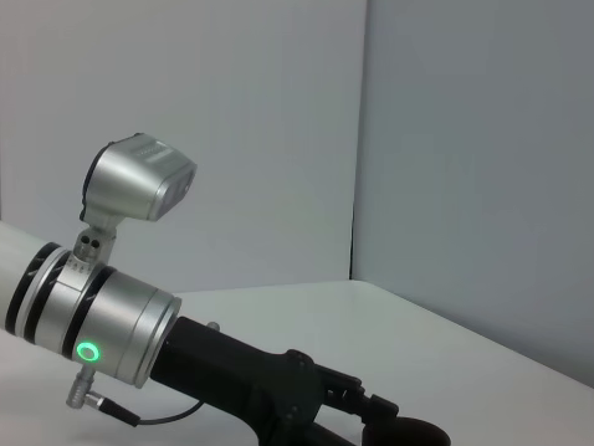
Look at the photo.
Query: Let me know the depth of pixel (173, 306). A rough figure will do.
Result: About 426 millimeters
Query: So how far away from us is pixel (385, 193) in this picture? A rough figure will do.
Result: About 867 millimeters
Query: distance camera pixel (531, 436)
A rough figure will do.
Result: About 521 millimeters
